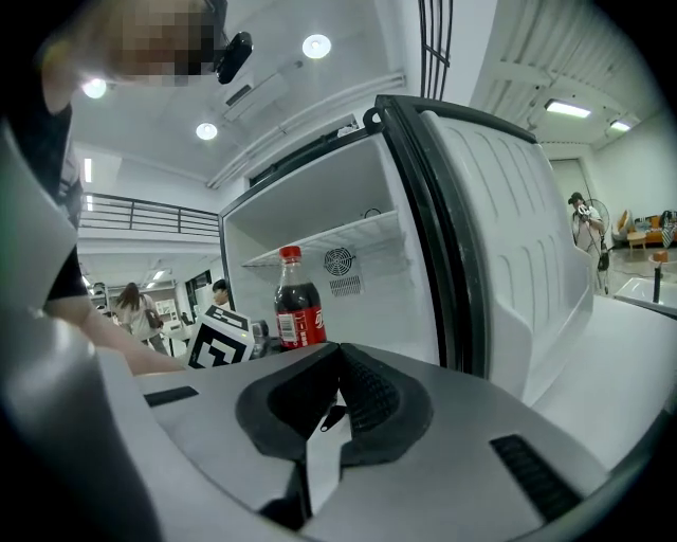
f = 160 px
Looking at this photo, what's the depth of pixel (474,226), in cm? 12.9 centimeters
Roughly how far is pixel (203,235) from pixel (475,342) in the actual scene, in cm? 519.9 centimeters
I'm trying to figure out if pixel (404,151) or pixel (203,235) is closer to the camera. Which? Pixel (404,151)
Which is closest to the camera between pixel (360,399) and pixel (454,139)? Pixel (360,399)
how far away is pixel (368,336) from the camera in this shot
Give it in cm. 42.3 centimeters
From pixel (368,336), how far is pixel (454,139), in cm? 45.6 centimeters
Is pixel (475,342) more than 5 centimeters from where the picture was taken? Yes
